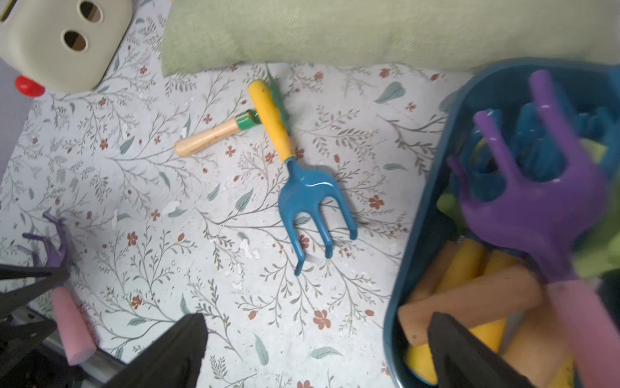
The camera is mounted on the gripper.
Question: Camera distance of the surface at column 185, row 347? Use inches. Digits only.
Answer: 3.4

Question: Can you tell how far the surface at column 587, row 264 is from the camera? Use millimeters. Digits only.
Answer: 131

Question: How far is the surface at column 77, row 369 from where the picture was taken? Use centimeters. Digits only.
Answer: 32.1

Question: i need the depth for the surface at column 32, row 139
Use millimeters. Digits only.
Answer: 452

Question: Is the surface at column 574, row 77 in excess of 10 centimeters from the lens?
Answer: Yes.

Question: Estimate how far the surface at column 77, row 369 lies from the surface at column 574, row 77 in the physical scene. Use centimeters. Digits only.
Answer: 58.4

